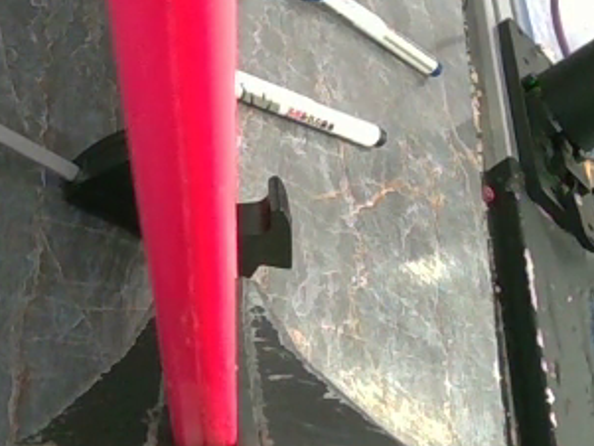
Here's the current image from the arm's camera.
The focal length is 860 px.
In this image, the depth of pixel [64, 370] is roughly 0.208 m.
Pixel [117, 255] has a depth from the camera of 0.241 m.
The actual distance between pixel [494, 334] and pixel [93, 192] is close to 0.223 m.
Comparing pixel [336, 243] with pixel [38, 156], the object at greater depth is pixel [336, 243].
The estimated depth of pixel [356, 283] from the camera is 0.329 m.
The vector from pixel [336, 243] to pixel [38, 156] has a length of 0.135 m.
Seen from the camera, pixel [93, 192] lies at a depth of 0.236 m.
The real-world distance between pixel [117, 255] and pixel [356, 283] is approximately 0.115 m.
